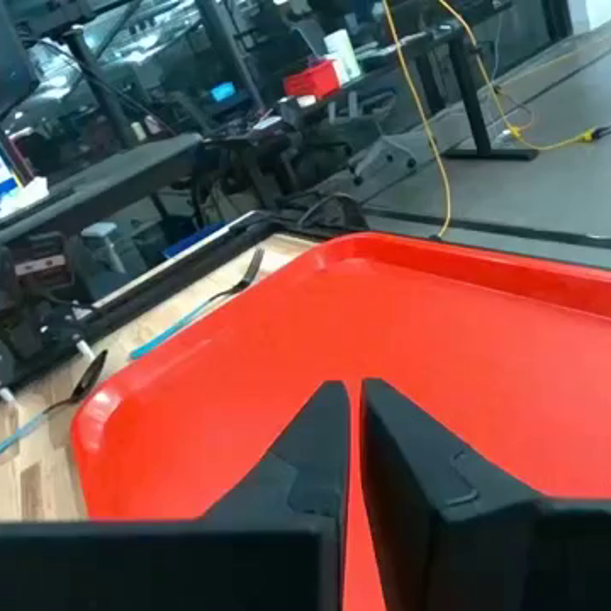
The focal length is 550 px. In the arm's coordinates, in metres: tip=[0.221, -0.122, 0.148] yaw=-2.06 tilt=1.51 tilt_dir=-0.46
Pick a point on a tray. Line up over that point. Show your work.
Tray: at (457, 374)
Where the gripper would land: below the picture
Gap right in the picture ~ 0.035 m
Gap up in the picture ~ 0.224 m
Picture right, in the arm's axes = (cos(yaw), sin(yaw)) = (cos(-2.06), sin(-2.06)) = (-0.470, -0.883)
Picture up, in the arm's axes = (-sin(yaw), cos(yaw)) = (0.883, -0.470)
Move = gap right * picture right + gap up * picture up = 0.035 * (-0.470, -0.883) + 0.224 * (0.883, -0.470) = (0.181, -0.136) m
Target = tip + move = (0.221, -0.122) + (0.181, -0.136) = (0.402, -0.258) m
Distance to move = sqrt(0.181**2 + (-0.136)**2) = 0.226 m
Lined up already (within 0.02 m)? 0.226 >= 0.02, so no
